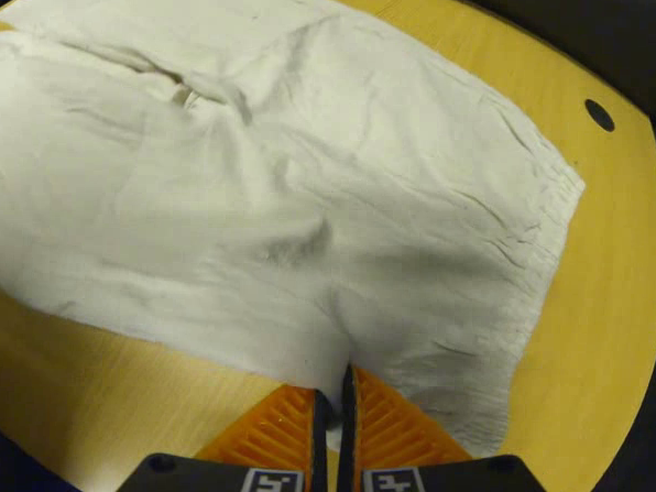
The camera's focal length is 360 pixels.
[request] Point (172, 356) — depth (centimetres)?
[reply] 17 centimetres or so.
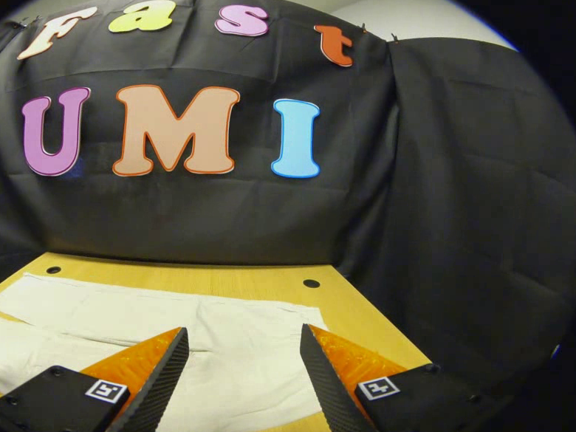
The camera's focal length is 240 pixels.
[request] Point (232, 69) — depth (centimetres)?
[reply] 60 centimetres or so.
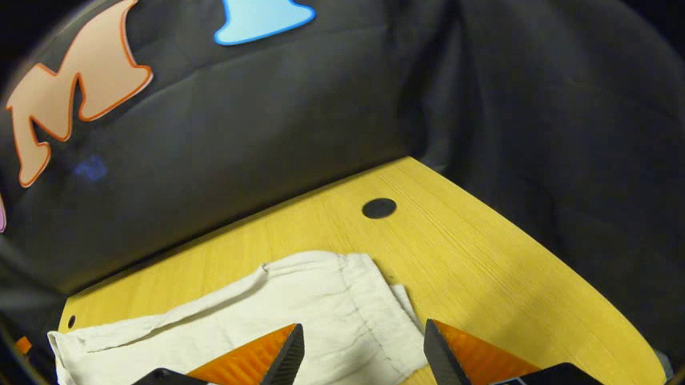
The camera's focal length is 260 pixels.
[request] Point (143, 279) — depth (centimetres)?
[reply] 38 centimetres or so.
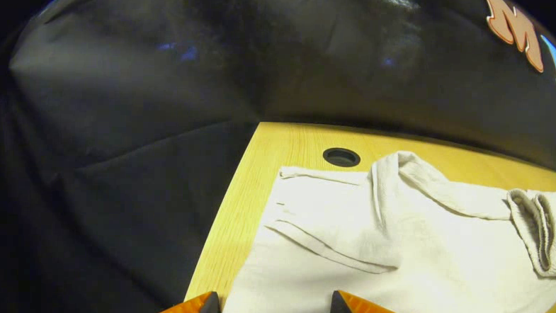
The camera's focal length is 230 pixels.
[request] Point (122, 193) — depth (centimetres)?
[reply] 35 centimetres or so.
